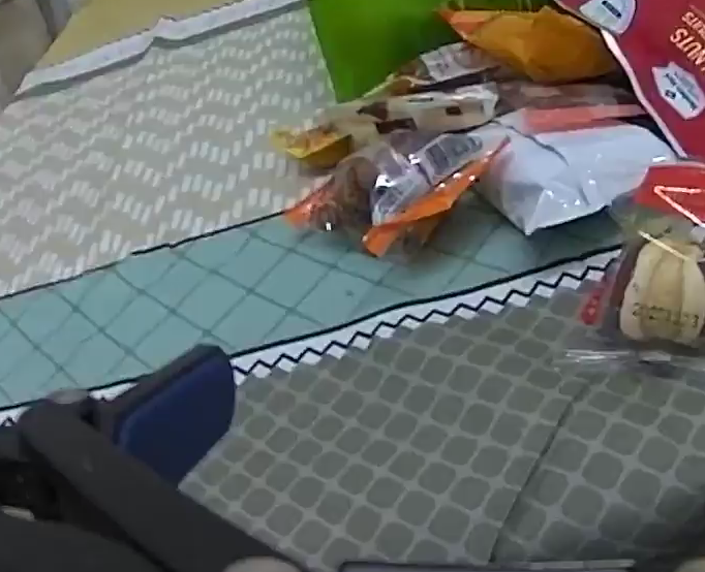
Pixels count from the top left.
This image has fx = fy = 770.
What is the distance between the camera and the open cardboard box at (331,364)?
I don't see an open cardboard box.
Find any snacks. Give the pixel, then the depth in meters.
(520,143), 0.294 m
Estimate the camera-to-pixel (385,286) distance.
approximately 0.299 m
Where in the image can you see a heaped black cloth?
This photo doesn't show any heaped black cloth.
